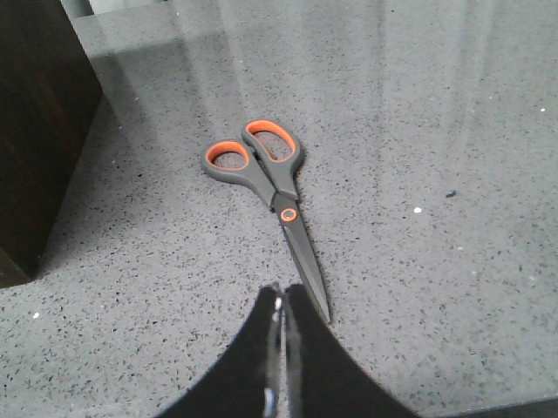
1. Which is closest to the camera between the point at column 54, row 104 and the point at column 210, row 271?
The point at column 210, row 271, it seems.
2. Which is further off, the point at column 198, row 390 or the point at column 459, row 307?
Farther: the point at column 459, row 307
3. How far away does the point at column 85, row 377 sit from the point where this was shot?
The depth is 23.7 cm.
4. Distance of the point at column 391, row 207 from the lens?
29.2 cm.
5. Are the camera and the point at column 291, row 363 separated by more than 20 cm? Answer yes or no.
No.
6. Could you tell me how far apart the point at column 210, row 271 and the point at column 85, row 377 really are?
9.0 cm
